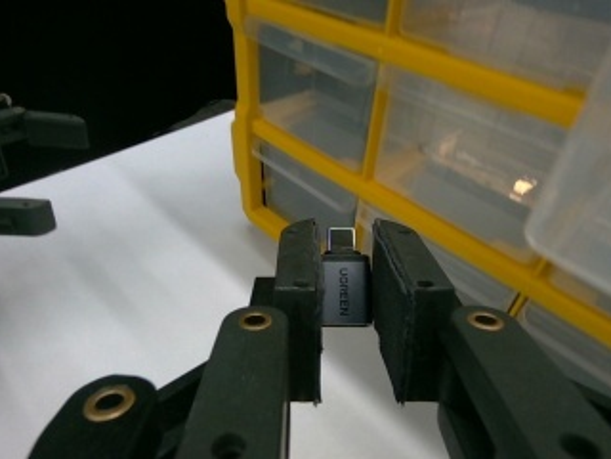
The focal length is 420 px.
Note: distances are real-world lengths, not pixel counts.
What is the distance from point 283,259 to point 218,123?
536mm

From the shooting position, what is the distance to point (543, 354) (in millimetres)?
62

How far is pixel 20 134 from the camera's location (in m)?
0.300

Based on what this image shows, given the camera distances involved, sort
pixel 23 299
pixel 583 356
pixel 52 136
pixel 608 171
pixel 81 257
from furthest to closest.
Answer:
pixel 81 257
pixel 23 299
pixel 52 136
pixel 583 356
pixel 608 171

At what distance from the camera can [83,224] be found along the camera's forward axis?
42.1 centimetres

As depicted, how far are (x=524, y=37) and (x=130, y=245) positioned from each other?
1.175 ft

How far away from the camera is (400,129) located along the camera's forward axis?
24.8 centimetres

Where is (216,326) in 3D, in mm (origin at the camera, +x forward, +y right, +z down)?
(335, -71, 78)

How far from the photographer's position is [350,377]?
0.304 meters

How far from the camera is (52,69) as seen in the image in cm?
118.3

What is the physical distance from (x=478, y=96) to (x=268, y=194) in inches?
9.21

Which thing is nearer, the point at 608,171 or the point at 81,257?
the point at 608,171

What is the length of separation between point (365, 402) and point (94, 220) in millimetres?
319

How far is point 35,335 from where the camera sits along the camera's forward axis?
1.060ft

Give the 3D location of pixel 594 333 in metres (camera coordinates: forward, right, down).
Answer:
(0.206, 0.145, 0.052)

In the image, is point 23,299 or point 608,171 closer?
point 608,171

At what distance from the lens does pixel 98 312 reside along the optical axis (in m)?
0.341

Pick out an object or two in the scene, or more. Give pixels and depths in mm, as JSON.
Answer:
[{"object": "small grey adapter", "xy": [344, 285], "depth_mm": 103}]
